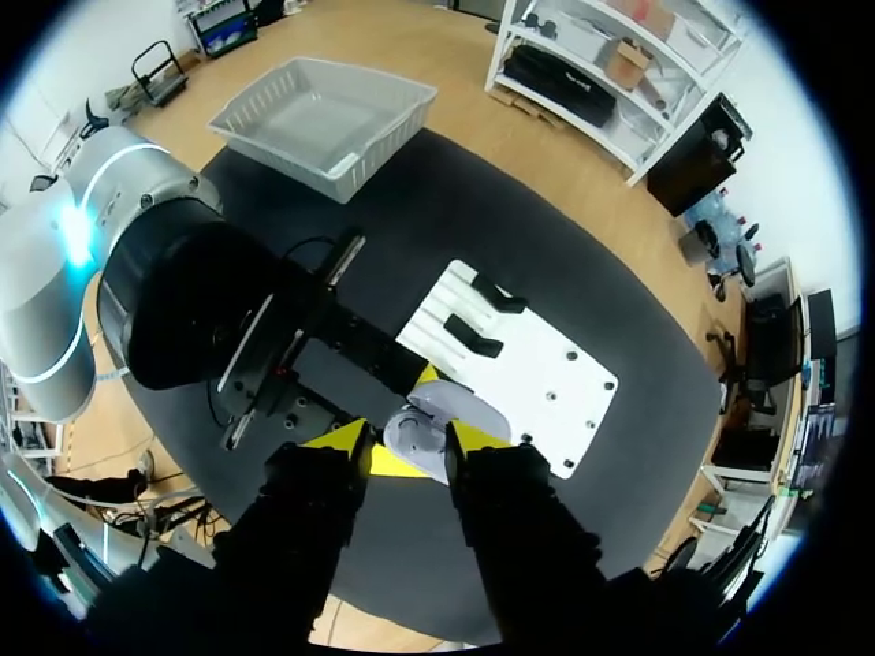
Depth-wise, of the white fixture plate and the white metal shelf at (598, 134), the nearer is the white fixture plate.
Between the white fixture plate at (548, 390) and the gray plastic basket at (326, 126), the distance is 548 mm.
